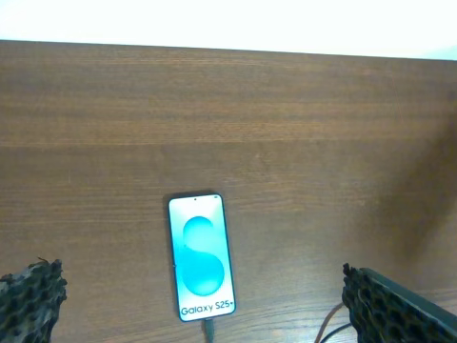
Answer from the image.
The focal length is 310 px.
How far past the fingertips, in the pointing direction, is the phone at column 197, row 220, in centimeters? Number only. 27
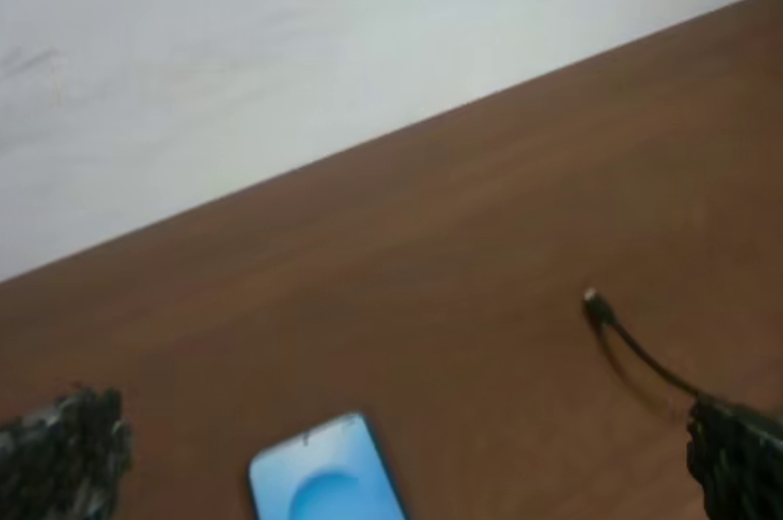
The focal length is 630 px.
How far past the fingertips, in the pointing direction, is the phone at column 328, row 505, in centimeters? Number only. 16
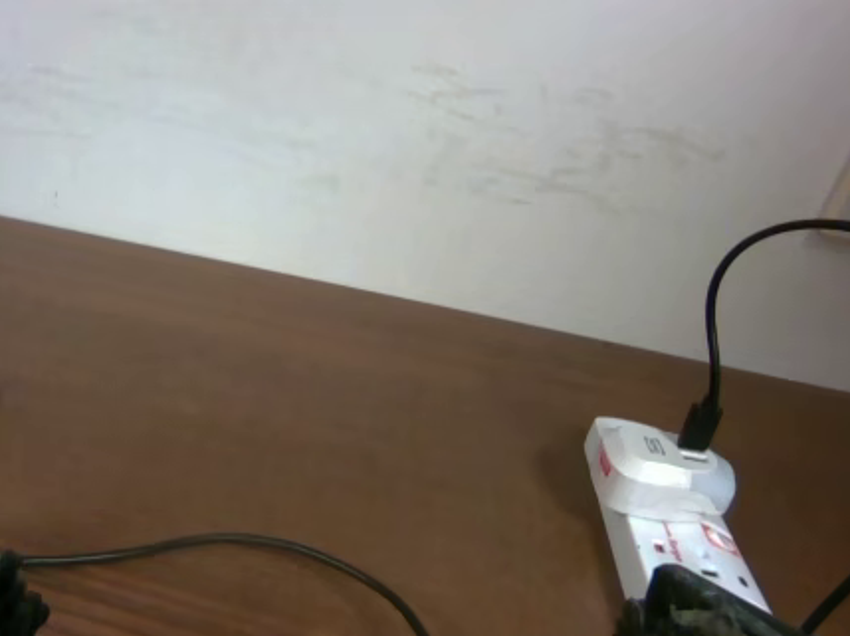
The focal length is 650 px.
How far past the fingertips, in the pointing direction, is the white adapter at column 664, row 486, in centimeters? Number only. 21
